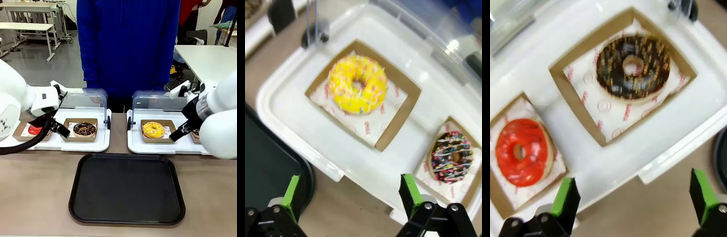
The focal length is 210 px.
<question>Checking: how far is the chocolate donut located at 633,68 from my camera right now?</question>
<answer>~24.6 cm</answer>
<question>Based on this photo, what's the distance between the white display tray located at 606,173 and the chocolate donut located at 633,68?</question>
<answer>~13.6 cm</answer>
<question>What depth would a depth sensor at the camera report for the white display tray located at 606,173?</question>
<answer>~25.8 cm</answer>
